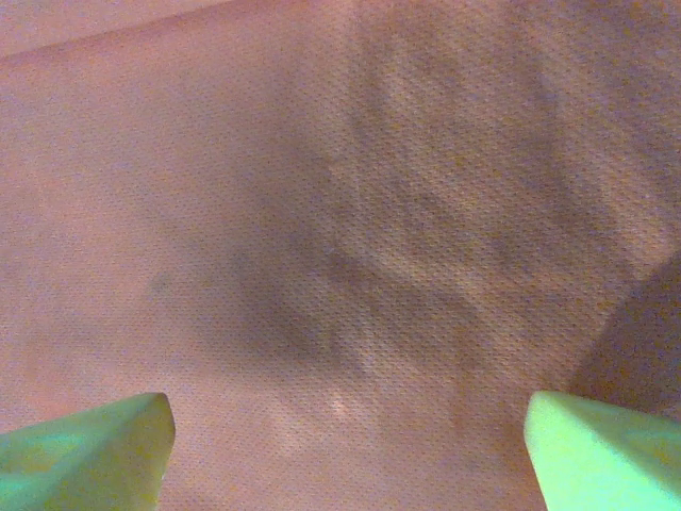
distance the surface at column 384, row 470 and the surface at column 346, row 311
1.8 in
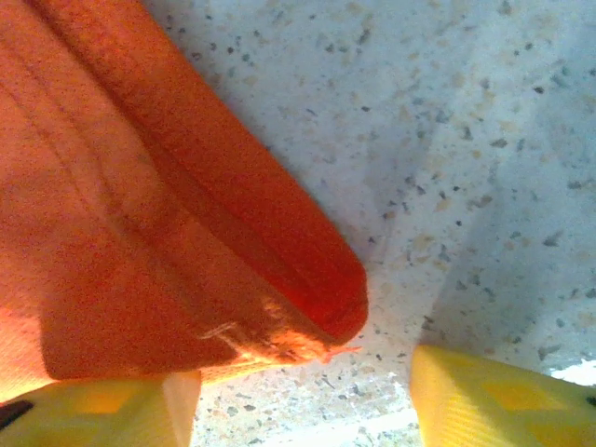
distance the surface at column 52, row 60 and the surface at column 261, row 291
3.2 in
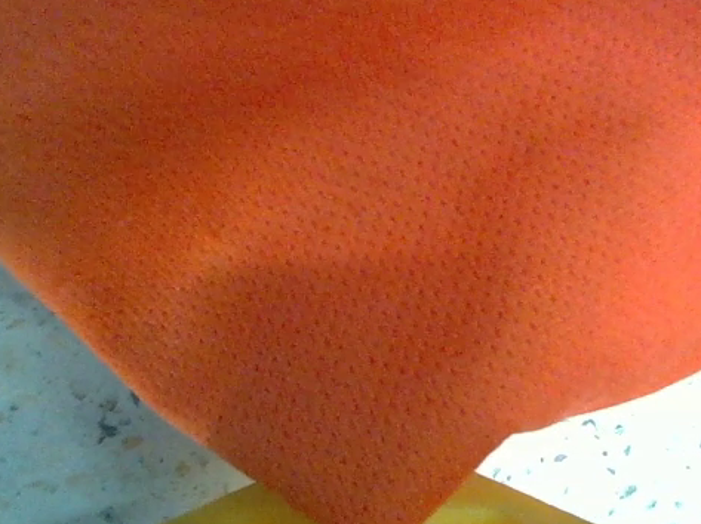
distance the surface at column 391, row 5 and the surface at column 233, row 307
1.8 in
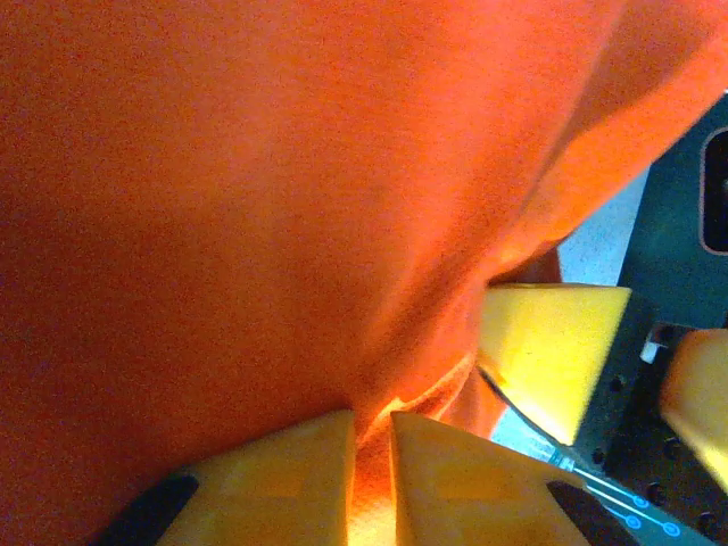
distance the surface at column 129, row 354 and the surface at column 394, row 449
1.9 in
